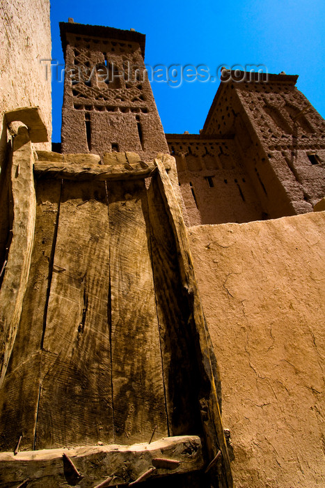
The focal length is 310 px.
Q1. Give me the width of the weathered wood plank at <77, 325>, please. Give it in metres.
A1. 0.30 m

Q2. Find the distance between the wooden lintel beam at <92, 171> and the camera. Give it in metres.
A2. 1.89 m

Q3. Looking at this photo, what's the depth of the weathered wood plank at <77, 325>, in metres?
A3. 1.50 m

Q4. Work out how far the wooden post at <196, 332> is from the camera's viewpoint. Give it in metres.
A4. 1.49 m

